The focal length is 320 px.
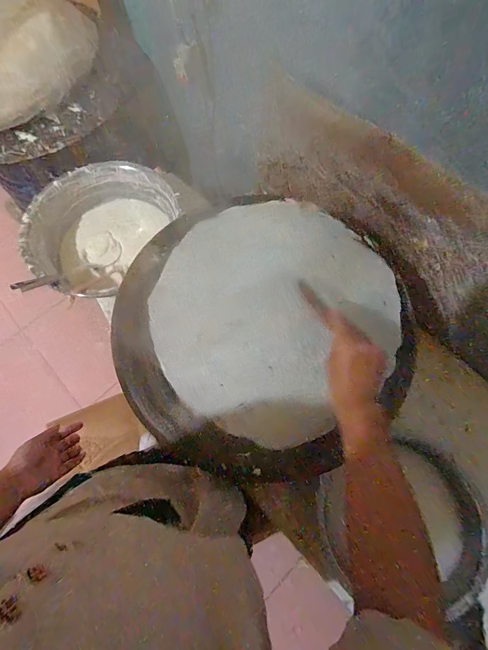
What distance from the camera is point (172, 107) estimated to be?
2.883 feet

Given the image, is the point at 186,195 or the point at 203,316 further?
the point at 186,195

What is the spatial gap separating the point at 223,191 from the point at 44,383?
1.155m

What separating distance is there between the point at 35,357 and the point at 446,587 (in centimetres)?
165.9

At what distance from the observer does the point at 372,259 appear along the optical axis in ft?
2.095

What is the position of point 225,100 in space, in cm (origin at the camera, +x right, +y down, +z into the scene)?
(-4.9, -58.8, 84.0)

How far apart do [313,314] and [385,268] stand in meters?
0.186

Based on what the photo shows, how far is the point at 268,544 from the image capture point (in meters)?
1.215

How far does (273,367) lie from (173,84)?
2.640 feet

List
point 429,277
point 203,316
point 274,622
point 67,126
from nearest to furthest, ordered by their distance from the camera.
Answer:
1. point 203,316
2. point 429,277
3. point 67,126
4. point 274,622

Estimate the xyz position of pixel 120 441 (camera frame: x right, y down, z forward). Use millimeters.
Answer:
(-515, 488, 1338)

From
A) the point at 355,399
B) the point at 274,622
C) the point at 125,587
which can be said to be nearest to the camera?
the point at 125,587

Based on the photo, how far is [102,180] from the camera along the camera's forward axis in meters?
0.940

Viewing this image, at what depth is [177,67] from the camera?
32.23 inches

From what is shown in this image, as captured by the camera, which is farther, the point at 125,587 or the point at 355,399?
the point at 355,399

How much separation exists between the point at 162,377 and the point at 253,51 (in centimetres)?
77.0

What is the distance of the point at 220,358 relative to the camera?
55.9 cm

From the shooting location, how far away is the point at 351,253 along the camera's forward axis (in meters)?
0.649

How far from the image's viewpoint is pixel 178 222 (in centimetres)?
66.1

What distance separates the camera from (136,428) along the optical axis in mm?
1357

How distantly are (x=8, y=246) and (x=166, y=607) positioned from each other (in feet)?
6.711

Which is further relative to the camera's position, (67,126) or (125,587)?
(67,126)

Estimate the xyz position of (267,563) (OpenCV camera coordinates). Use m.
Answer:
(0.086, 0.859, 1.154)
